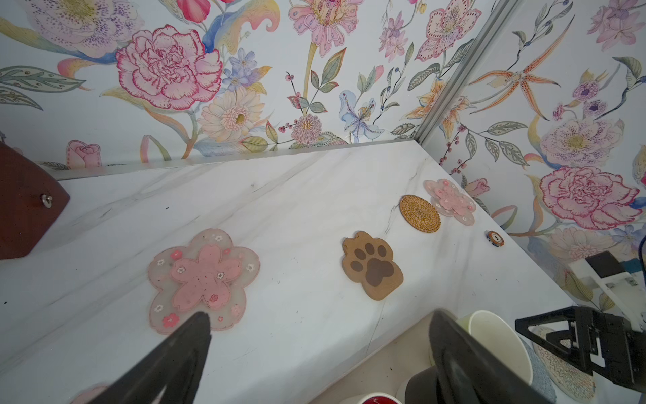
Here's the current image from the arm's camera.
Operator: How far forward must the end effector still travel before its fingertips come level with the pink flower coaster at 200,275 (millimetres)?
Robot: 197 mm.
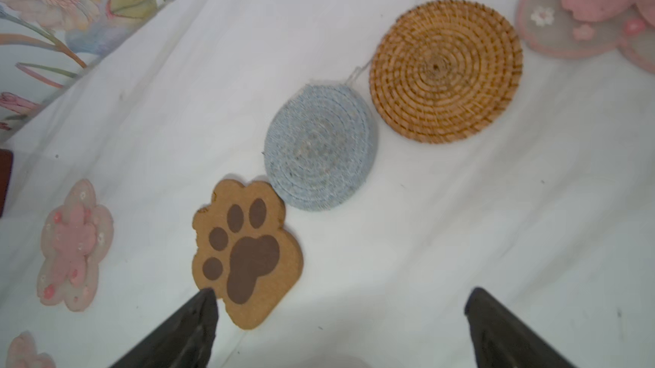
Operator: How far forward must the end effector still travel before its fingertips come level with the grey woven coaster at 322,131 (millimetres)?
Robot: 147 mm.
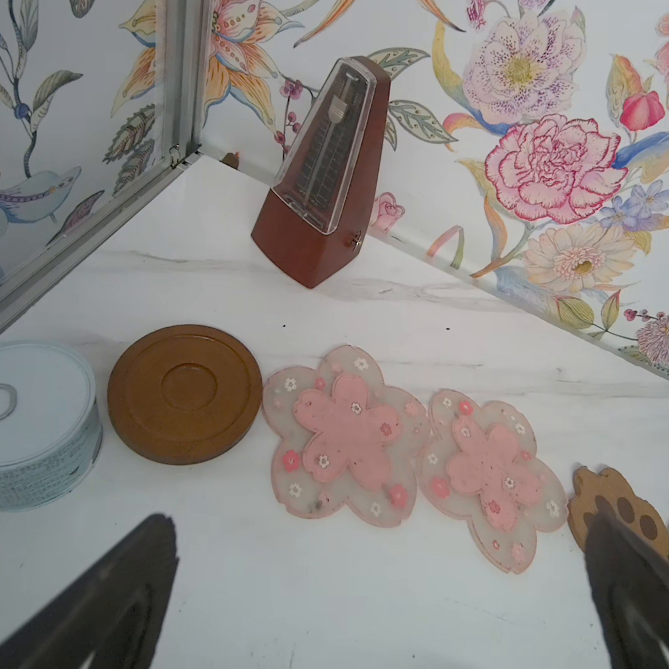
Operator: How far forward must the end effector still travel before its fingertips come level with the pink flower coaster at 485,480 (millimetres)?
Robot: 213 mm.
